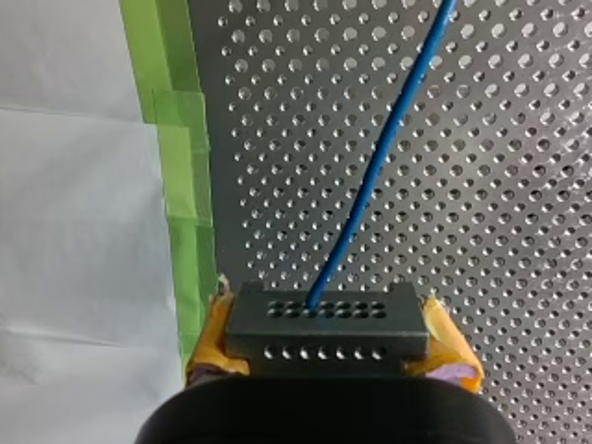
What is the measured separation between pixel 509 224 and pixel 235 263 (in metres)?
0.23

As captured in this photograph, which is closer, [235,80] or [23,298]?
[235,80]

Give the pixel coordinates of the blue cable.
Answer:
(374, 171)

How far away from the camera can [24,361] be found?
24.49 inches

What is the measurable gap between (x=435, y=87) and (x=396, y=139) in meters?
0.05

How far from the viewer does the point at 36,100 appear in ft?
1.50

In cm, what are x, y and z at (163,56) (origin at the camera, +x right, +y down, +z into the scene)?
(-9.8, -12.2, 42.2)

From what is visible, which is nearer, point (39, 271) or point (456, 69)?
point (456, 69)

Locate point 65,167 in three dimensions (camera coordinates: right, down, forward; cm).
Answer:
(-19.5, -4.6, 48.4)

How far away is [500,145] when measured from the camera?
410mm

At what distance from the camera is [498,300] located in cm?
47.2

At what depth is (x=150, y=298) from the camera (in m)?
0.53

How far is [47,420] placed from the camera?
0.65 m

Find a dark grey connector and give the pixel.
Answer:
(326, 322)

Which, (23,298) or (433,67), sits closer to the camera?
(433,67)

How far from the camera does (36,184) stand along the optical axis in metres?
0.50

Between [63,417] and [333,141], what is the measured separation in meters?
0.46

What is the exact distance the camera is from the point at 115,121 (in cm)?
45.3

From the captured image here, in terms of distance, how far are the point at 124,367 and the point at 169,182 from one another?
9.01 inches
